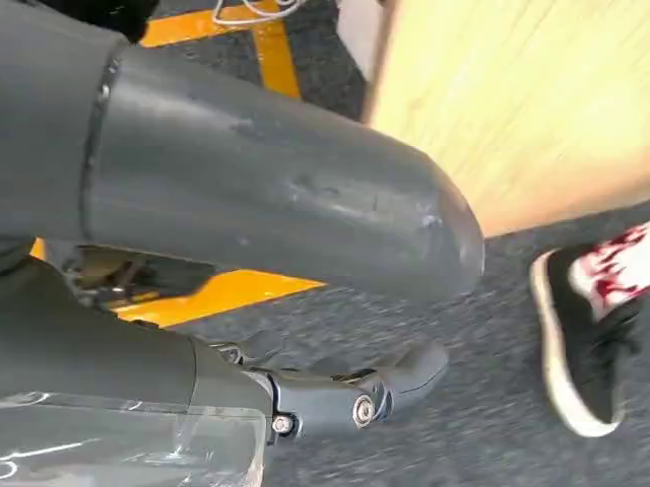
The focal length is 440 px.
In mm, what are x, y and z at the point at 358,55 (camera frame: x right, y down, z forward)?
(59, -337, 784)

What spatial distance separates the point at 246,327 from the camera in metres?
0.720

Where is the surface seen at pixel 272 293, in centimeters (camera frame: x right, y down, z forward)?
(-8.7, 8.4, 73.4)

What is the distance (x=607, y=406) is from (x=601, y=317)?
0.449ft

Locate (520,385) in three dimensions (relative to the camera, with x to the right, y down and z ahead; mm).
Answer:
(320, 232, 709)

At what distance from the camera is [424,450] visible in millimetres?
677

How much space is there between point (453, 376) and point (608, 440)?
0.879ft

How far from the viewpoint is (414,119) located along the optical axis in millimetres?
305

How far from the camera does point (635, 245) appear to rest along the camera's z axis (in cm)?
61.4

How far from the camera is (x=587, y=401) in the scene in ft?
2.093

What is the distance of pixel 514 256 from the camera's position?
0.767 m

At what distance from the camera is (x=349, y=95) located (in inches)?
30.86

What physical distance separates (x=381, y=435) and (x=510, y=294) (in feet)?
1.053

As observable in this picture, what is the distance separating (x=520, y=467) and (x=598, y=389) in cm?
17.1

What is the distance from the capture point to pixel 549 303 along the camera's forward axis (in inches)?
27.88

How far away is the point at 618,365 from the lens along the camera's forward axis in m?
0.644

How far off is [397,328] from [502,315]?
0.596ft

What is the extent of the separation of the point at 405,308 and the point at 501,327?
0.539 feet
